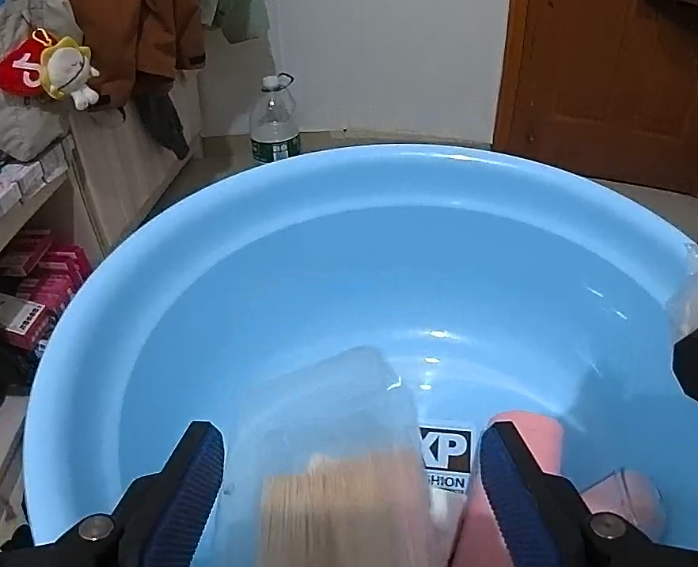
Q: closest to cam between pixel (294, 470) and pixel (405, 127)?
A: Pixel (294, 470) is nearer.
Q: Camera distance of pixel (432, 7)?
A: Depth: 1.28 m.
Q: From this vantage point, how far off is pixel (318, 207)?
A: The camera is 0.23 m from pixel (318, 207).
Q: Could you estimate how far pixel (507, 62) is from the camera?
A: 1.35 m.
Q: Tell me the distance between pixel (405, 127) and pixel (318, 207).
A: approx 1.43 m
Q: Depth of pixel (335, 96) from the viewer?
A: Roughly 1.51 m.
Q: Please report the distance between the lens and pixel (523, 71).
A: It's about 1.36 m away.
